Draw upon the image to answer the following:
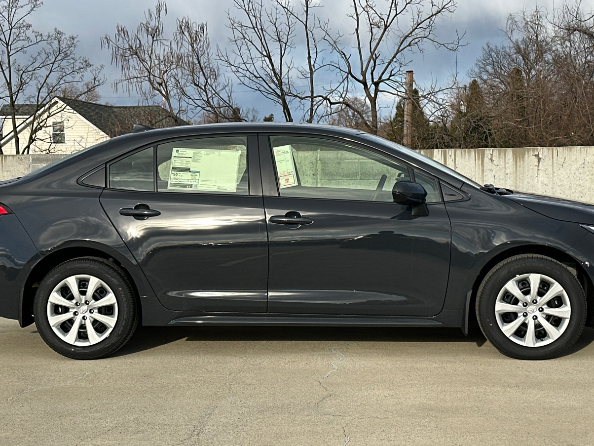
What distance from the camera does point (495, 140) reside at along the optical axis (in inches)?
687

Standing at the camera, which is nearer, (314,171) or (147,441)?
(147,441)

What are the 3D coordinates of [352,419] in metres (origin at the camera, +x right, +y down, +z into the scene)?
(0.30, 1.06, 4.13)

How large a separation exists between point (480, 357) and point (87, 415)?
2704 millimetres

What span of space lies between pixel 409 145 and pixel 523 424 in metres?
12.8

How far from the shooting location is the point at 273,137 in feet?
18.3

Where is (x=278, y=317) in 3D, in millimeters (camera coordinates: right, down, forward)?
(-127, 668, 5414)

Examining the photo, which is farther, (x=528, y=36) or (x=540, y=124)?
(x=528, y=36)

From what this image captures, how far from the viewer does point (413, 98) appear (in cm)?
1716

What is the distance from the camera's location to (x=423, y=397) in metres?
4.48

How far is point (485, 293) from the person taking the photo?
205 inches

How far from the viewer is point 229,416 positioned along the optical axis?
13.8 feet

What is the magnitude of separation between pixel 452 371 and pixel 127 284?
2332 millimetres

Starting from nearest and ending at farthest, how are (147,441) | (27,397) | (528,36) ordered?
(147,441)
(27,397)
(528,36)

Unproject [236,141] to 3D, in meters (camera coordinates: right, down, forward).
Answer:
(-0.45, -0.60, 5.60)

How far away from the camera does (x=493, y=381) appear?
4805 millimetres

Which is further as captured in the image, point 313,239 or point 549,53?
point 549,53

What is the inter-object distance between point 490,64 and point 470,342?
34.7 metres

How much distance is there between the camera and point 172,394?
4.64 metres

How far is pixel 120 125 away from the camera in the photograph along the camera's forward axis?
79.5ft

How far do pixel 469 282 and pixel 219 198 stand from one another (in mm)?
1851

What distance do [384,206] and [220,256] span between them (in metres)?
1.21

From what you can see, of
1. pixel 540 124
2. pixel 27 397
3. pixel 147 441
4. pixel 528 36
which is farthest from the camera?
pixel 528 36
